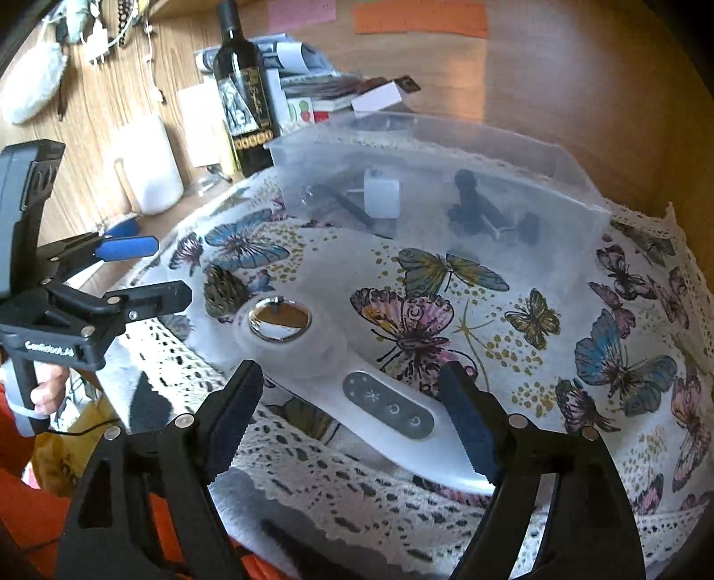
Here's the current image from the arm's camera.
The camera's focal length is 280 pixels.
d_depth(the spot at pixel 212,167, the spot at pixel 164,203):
8.4 centimeters
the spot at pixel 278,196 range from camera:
28.0 centimeters
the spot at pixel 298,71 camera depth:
29.4 centimeters
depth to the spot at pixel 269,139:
32.2 centimeters
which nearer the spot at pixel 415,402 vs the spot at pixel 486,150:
The spot at pixel 415,402
